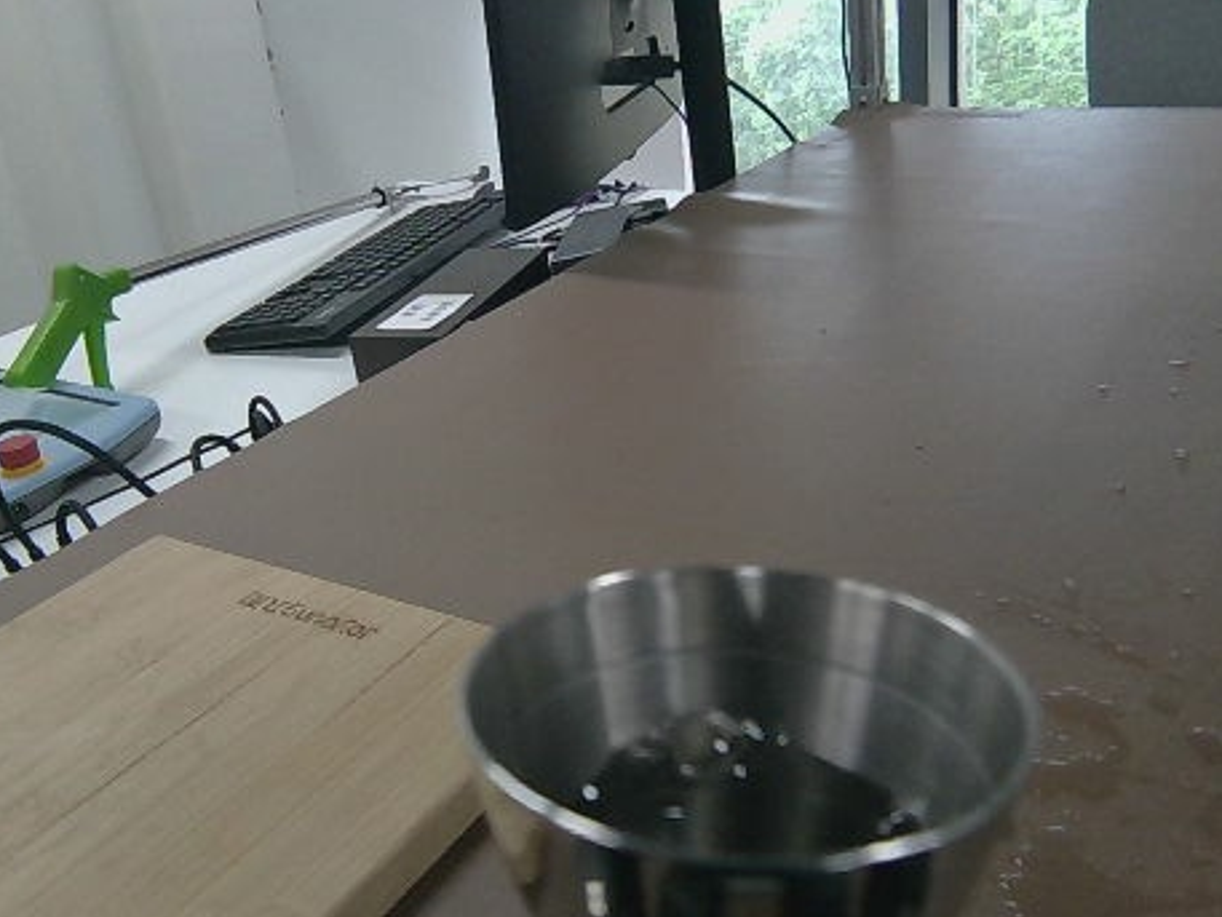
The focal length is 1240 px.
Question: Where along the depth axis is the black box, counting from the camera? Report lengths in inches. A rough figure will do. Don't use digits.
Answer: Forty-one inches

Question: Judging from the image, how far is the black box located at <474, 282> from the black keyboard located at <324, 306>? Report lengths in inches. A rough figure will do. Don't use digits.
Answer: Eight inches

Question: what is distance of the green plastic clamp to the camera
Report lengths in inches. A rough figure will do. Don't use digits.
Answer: Forty-one inches

